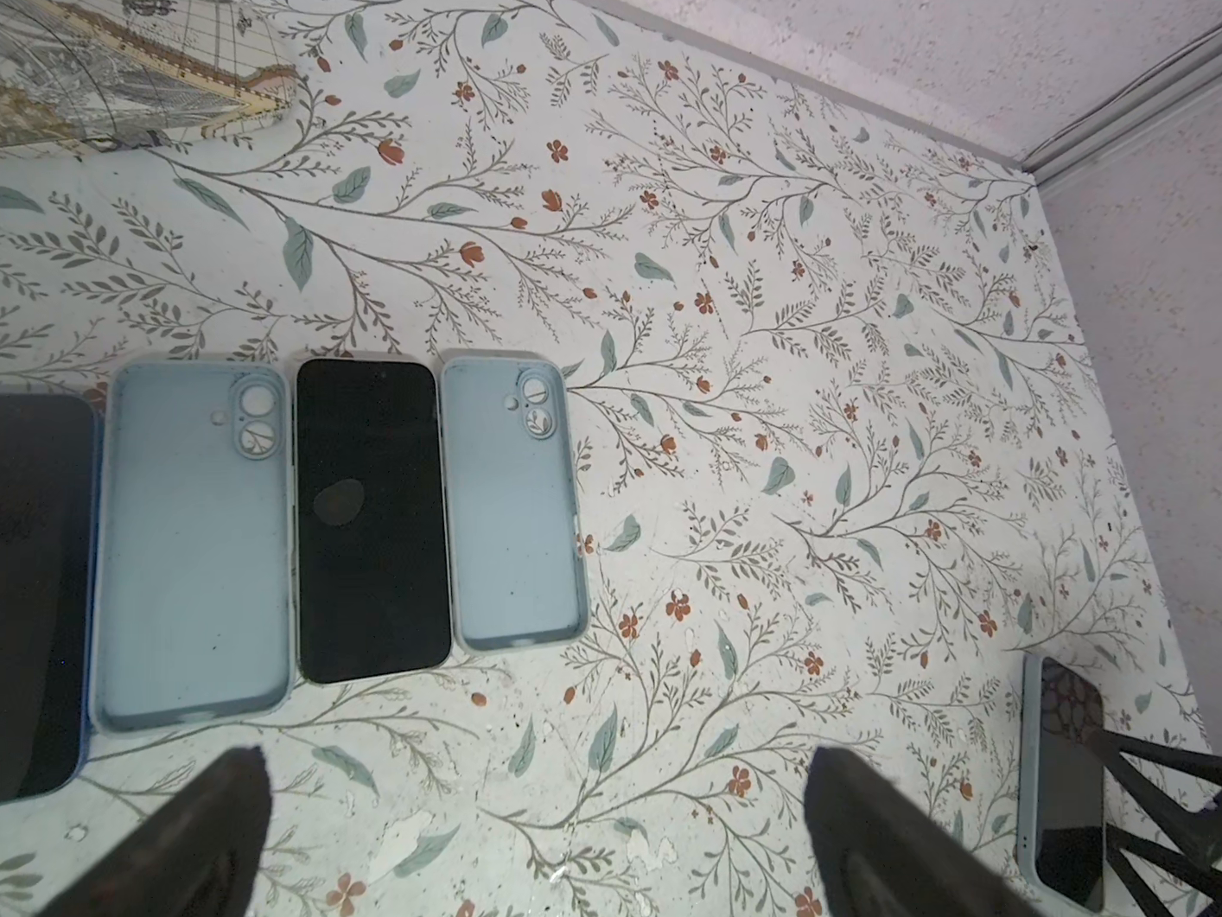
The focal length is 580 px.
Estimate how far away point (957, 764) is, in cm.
39.4
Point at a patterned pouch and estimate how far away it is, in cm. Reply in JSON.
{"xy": [89, 70], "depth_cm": 26.2}
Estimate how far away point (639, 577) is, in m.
0.34
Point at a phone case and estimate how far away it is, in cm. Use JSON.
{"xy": [1028, 769], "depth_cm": 40.9}
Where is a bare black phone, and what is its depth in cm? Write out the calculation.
Pixel: (372, 518)
Edge pixels: (295, 521), (444, 518)
Span in pixels = √((444 − 295)² + (521 − 518)²) = 149 px
Actual span ≈ 6.9 cm
Distance = focal length × actual span ÷ span in pixels = 580 × 6.9 ÷ 149 = 26.9 cm
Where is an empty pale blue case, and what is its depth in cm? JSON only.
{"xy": [191, 545], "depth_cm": 25.7}
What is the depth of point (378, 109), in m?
0.35
